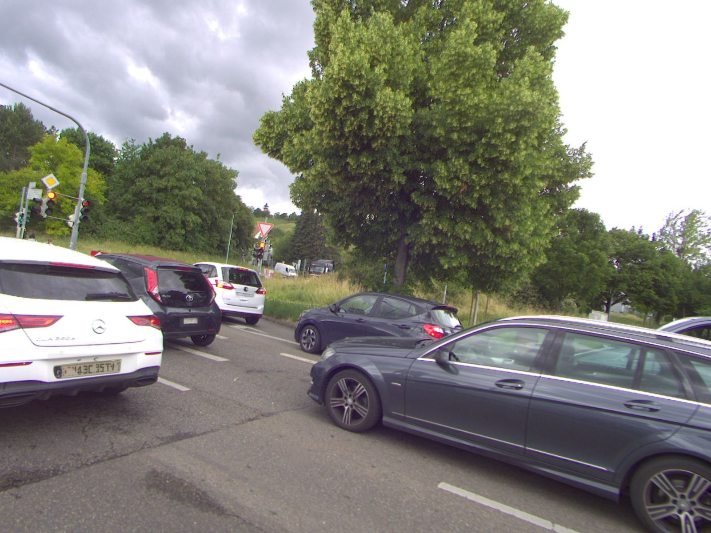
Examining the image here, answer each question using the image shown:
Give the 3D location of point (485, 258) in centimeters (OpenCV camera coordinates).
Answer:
(332, -19, 1146)

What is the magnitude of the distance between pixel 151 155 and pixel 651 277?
6089cm

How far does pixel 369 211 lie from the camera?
12.0m

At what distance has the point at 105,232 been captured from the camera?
5368 centimetres

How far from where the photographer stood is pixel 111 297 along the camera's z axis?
3.60 meters

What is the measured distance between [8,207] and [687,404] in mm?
59551

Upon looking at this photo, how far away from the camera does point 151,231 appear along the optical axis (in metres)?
57.4

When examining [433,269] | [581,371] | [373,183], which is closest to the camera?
[581,371]

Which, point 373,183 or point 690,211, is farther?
point 690,211

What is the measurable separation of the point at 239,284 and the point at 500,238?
6979 millimetres

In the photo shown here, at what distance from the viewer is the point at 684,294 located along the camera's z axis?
46.9m

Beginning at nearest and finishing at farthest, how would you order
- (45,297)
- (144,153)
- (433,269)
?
(45,297)
(433,269)
(144,153)

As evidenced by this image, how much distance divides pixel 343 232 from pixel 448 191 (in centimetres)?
595

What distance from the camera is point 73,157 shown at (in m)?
51.4

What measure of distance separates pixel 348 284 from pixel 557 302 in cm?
2274

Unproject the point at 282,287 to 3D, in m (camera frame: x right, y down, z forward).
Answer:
(-4.88, 1.33, 28.96)

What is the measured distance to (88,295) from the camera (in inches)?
136

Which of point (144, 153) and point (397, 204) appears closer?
point (397, 204)

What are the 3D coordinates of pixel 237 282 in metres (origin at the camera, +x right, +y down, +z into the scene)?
(-3.61, 0.47, 13.22)

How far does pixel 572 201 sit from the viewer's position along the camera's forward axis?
13505mm

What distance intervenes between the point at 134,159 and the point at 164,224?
13928mm

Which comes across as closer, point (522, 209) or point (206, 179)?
point (522, 209)

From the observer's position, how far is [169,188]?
58.3 meters
